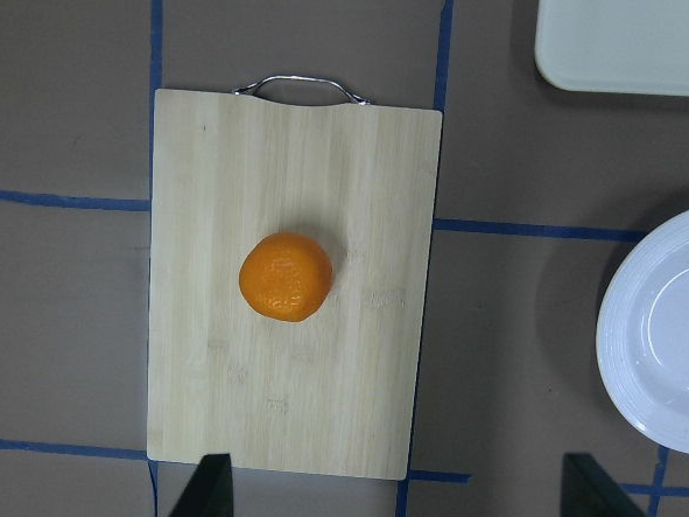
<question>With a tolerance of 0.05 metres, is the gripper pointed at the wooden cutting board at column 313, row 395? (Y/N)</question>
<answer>N</answer>
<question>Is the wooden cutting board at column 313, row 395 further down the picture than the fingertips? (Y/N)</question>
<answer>N</answer>
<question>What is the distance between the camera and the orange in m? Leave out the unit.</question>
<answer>0.403</answer>
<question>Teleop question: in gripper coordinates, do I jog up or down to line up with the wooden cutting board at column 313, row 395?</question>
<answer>down</answer>
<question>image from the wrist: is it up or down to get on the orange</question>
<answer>up</answer>
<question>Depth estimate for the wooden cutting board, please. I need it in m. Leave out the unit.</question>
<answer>0.488</answer>
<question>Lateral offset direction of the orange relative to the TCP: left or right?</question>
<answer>left</answer>
